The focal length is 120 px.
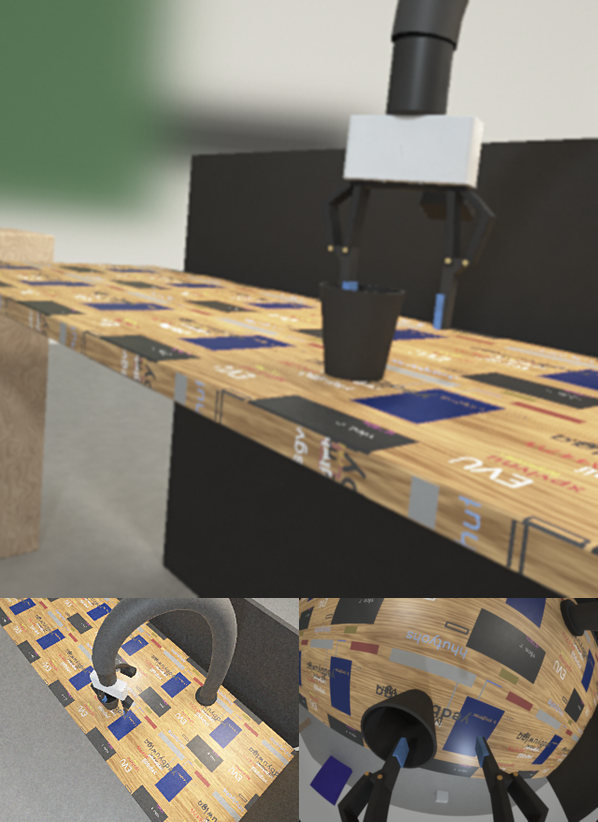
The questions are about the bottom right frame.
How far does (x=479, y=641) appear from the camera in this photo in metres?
0.137

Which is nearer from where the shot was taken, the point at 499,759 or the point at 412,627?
the point at 412,627

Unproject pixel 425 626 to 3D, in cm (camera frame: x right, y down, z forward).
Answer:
(-3.2, -11.4, 12.7)

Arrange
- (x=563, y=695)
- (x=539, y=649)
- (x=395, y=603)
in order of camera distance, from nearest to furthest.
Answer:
(x=395, y=603)
(x=539, y=649)
(x=563, y=695)

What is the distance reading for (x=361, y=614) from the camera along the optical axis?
104mm

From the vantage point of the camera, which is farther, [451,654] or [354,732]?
[354,732]

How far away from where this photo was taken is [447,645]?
5.51 inches

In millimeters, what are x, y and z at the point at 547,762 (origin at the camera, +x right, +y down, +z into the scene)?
(354, 186, 274)

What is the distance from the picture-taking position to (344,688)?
0.159 metres

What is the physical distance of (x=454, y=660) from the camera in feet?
0.489

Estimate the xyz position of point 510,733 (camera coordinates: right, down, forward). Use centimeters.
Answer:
(12.3, 4.7, 20.5)

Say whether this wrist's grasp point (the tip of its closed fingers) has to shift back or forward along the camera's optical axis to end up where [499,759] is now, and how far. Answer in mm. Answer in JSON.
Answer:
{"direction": "forward", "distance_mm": 106}

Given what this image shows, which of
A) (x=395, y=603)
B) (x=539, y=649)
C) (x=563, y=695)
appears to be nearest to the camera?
(x=395, y=603)

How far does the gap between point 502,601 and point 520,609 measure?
0.109ft

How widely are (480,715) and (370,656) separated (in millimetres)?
207

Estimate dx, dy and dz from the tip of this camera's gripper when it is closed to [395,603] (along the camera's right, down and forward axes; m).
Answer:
(-0.071, -0.200, -0.028)

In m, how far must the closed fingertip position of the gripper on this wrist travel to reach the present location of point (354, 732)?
0.225

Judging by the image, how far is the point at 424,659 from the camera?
0.485ft

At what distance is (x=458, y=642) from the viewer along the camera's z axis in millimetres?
138

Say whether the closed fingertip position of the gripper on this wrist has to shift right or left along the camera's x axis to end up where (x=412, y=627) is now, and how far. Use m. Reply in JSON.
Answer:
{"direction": "left", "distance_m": 0.041}

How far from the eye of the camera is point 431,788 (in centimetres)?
186.7

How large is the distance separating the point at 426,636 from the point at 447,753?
0.211 metres

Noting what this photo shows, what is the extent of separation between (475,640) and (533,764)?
1.238 ft

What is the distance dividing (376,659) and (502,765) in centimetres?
34.9

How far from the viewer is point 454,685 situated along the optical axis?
0.540ft

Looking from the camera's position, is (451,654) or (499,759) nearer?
(451,654)

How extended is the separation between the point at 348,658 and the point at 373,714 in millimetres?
142
